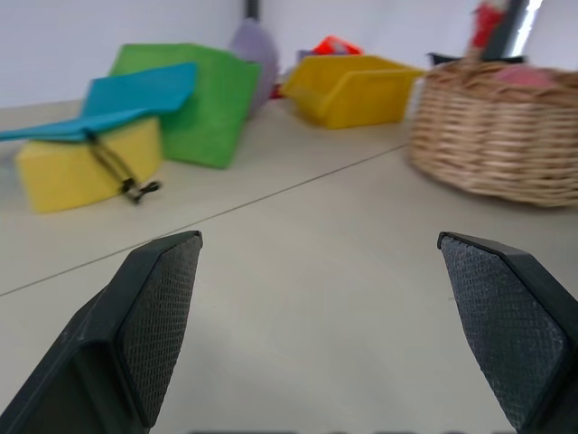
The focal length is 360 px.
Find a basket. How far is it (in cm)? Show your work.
Location: (490, 137)
Opposite edges: (488, 194), (514, 85)
Apparent size = √((514 − 488)² + (194 − 85)²) = 112 px
True size ≈ 9.2 cm
Depth = focal length × true size / apparent size = 360 × 9.2 / 112 = 29.6 cm
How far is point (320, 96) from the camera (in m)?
0.481
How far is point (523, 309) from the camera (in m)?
0.068
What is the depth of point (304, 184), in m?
0.345
